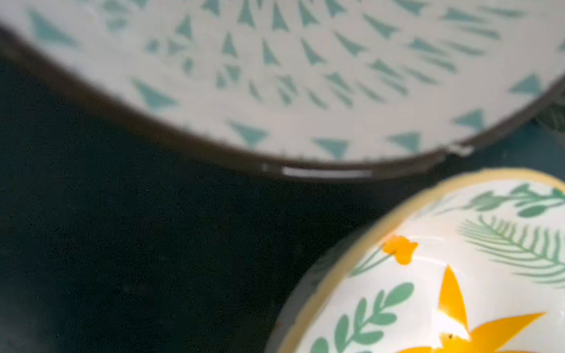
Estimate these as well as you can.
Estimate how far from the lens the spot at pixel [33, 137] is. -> Roughly 10.3 centimeters.
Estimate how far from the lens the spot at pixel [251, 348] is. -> Roughly 12.7 centimeters.
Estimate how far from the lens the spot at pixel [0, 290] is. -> Roughly 10.3 centimeters.
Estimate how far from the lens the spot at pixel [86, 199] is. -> Roughly 10.8 centimeters.
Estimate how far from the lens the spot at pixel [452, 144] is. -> Roughly 6.1 centimeters.
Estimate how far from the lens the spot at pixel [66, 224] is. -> Roughly 10.7 centimeters.
